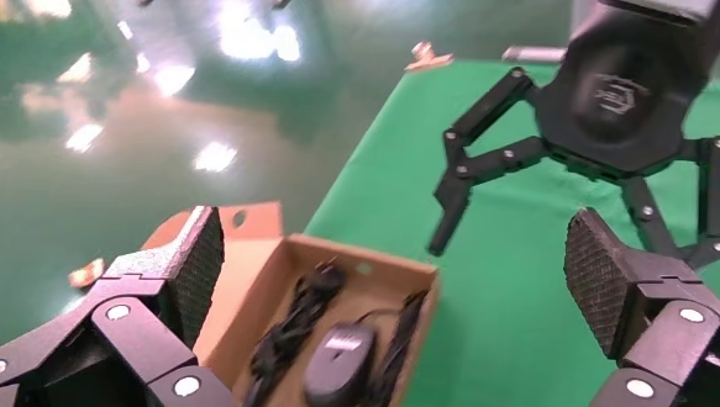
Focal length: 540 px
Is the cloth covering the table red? No, it is not.
Which lies at a shorter distance from the camera: the spot at (x=523, y=194) or the spot at (x=442, y=343)? The spot at (x=442, y=343)
Of the mouse seen at (x=337, y=366) and the spot at (x=524, y=207), which sits deeper in the scene? The spot at (x=524, y=207)
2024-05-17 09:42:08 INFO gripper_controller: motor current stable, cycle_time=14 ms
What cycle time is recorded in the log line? The recorded cycle time is 14 ms.
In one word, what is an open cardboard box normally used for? Storage.
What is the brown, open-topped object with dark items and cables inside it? A cardboard box.
Distance from camera: which is greater, the spot at (x=378, y=311) or the spot at (x=536, y=26)? The spot at (x=536, y=26)
